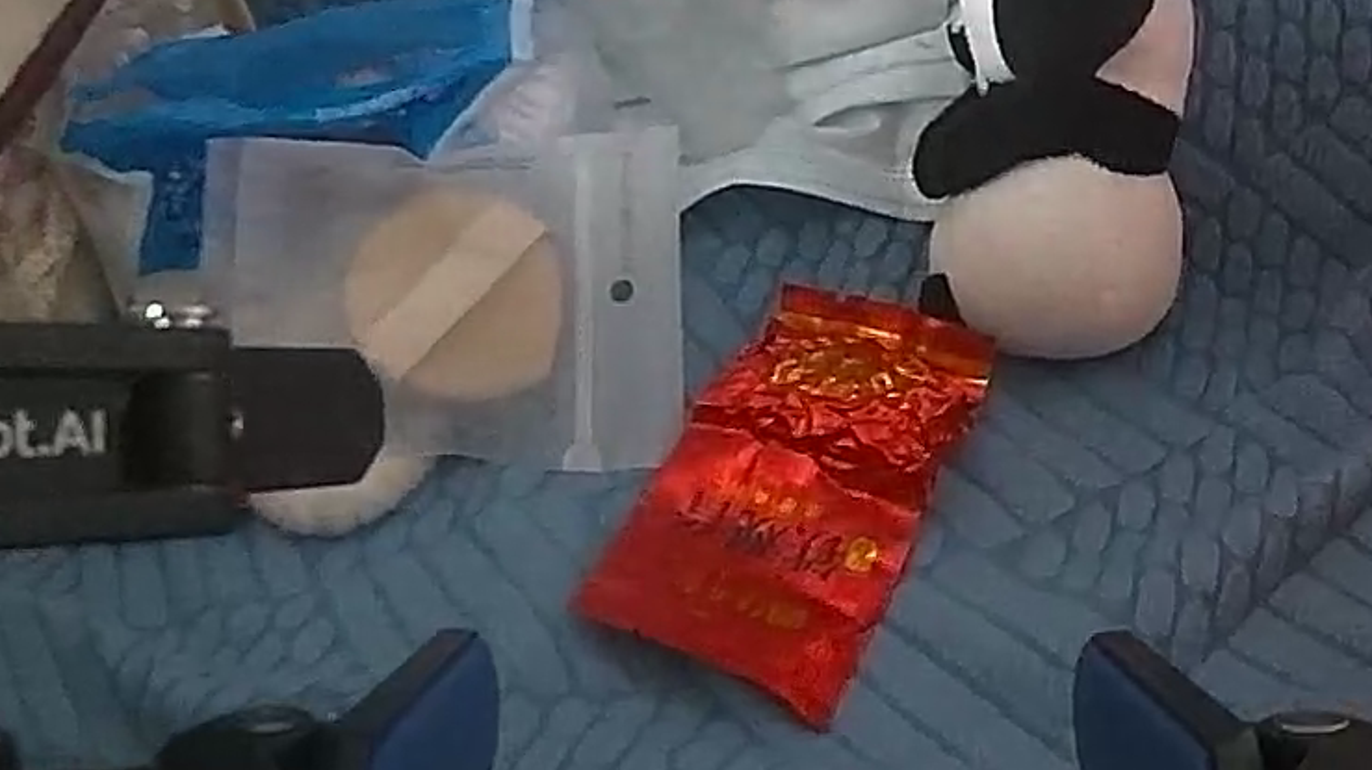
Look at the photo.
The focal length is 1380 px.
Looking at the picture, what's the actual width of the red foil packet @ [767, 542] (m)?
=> 0.057 m
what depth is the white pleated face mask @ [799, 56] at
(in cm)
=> 38.0 cm
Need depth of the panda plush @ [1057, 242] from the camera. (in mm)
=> 297 mm
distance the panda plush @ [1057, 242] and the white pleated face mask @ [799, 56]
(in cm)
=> 11.5 cm
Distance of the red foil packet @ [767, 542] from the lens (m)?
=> 0.286 m
